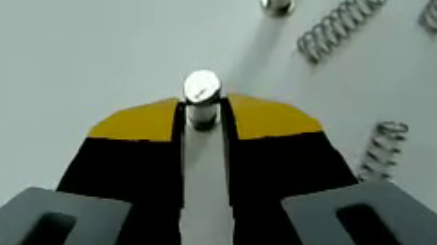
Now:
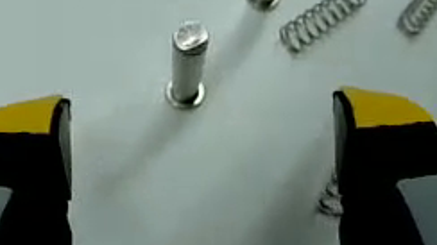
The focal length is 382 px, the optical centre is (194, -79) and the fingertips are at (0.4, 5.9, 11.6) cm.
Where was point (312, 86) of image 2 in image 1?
[333, 96]
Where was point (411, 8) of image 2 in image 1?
[432, 2]
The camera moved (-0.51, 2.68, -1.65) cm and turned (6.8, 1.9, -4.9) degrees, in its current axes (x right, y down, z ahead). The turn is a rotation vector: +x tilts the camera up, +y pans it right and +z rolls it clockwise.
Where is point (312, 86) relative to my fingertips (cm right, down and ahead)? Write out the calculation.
Match in image 1: (333, 96)
Lens distortion: too large to triangulate
Depth ≈ 16.6 cm
Right of the camera ≈ 5.7 cm
Down from the camera ≈ 8.0 cm
From the fingertips = (right, down, depth) − fingertips = (5.7, 8.0, 16.6) − (0.4, 5.9, 11.6) = (5.3, 2.1, 5.0) cm
Between the fingers? no
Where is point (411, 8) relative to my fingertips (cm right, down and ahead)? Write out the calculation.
Match in image 1: (432, 2)
Lens distortion: too large to triangulate
Depth ≈ 18.7 cm
Right of the camera ≈ 12.2 cm
Down from the camera ≈ 4.9 cm
From the fingertips = (right, down, depth) − fingertips = (12.2, 4.9, 18.7) − (0.4, 5.9, 11.6) = (11.8, -1.0, 7.1) cm
Between the fingers? no
